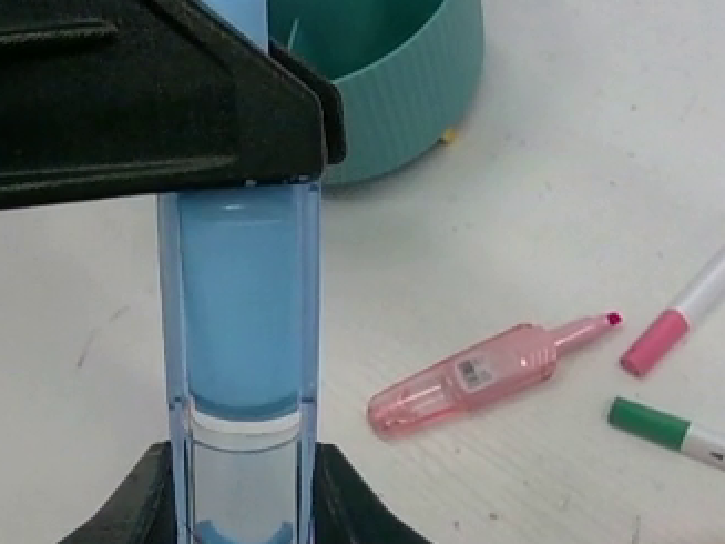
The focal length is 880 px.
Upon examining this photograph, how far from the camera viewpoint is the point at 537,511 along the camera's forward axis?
0.368 meters

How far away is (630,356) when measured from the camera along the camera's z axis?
386 mm

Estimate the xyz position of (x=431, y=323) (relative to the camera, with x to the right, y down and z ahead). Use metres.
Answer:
(0.032, 0.025, 0.422)

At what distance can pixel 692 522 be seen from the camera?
0.353 meters

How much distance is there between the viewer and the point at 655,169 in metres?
0.435

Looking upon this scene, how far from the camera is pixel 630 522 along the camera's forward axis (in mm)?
358

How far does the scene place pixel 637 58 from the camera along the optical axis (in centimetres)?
47.0

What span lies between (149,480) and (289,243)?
0.040 metres

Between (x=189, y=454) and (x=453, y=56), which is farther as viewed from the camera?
(x=453, y=56)

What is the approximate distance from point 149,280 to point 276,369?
36.1 cm

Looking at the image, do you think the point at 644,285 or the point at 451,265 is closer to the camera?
the point at 644,285

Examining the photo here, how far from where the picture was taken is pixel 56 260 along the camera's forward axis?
1.631 feet

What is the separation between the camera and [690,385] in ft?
1.250

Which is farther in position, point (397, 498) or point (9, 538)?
point (9, 538)

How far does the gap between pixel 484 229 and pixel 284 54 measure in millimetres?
310

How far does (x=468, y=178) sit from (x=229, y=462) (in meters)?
0.343

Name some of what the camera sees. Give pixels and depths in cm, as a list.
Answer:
- teal organiser [426, 12]: 42.7 cm
- blue highlighter [238, 311]: 12.7 cm

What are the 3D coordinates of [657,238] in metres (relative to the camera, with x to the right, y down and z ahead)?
(0.133, -0.014, 0.418)
